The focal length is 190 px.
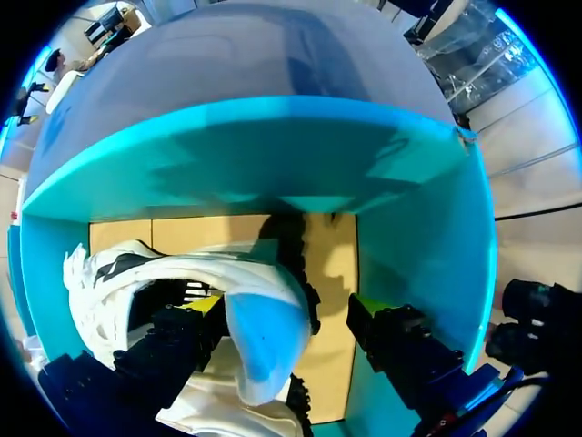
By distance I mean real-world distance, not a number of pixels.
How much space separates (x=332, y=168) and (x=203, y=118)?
0.05 m

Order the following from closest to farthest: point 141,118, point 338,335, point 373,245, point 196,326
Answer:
point 196,326, point 373,245, point 338,335, point 141,118

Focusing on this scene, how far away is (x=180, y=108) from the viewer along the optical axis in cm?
18.9

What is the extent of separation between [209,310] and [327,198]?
0.09 meters

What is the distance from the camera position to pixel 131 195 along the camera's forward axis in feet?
0.28

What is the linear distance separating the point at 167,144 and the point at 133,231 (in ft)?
0.62

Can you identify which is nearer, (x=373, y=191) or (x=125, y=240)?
(x=373, y=191)

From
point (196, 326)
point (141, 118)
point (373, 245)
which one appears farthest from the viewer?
point (141, 118)

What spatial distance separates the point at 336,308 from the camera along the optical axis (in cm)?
16.7

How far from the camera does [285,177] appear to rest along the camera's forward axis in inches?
3.27

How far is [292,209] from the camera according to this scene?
0.15 meters

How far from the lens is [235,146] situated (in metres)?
0.05

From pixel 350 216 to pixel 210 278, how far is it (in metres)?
0.14

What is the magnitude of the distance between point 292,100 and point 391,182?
6.9 centimetres

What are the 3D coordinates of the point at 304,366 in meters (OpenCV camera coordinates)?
(0.016, 0.149, 0.160)

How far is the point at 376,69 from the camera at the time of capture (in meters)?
0.21

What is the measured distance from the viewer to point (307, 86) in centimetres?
19.6

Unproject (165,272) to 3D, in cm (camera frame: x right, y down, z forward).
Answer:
(-6.4, 2.5, 8.1)

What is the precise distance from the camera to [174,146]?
0.05m

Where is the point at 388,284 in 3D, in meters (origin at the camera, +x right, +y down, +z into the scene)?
(0.069, 0.043, 0.116)

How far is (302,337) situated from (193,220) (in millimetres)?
150

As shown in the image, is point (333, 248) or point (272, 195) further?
point (333, 248)

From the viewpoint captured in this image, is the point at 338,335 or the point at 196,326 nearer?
the point at 196,326
